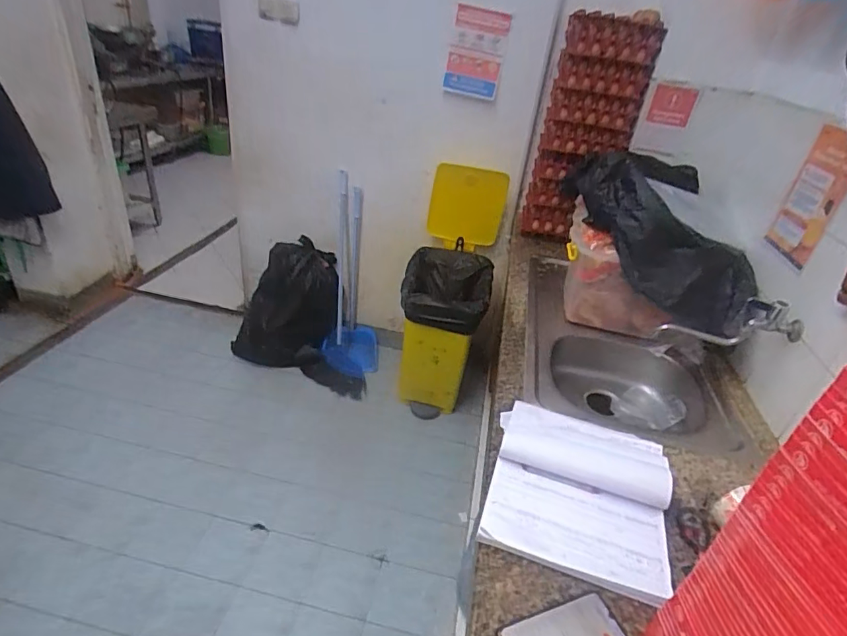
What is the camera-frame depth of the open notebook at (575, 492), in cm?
88.5
